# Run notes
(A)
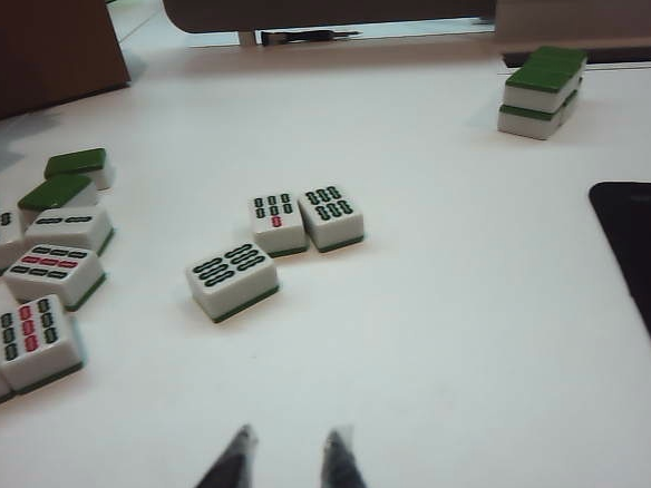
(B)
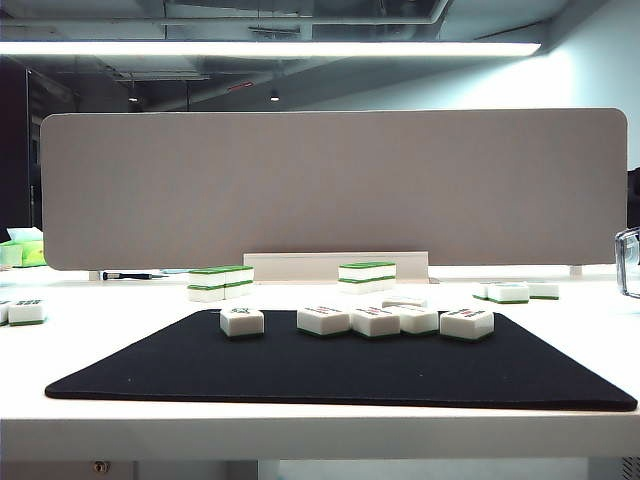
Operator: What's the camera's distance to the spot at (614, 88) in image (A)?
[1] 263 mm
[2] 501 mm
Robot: [2]
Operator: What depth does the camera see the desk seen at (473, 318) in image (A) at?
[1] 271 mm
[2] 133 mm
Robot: [1]
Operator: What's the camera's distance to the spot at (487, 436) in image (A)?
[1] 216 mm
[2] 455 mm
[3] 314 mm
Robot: [1]
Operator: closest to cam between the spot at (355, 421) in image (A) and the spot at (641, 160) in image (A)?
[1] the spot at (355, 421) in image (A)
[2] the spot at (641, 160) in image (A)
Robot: [1]
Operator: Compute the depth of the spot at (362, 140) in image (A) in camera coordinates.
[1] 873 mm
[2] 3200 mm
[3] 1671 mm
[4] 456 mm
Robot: [4]
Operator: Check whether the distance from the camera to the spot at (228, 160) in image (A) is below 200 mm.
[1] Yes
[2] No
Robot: [2]
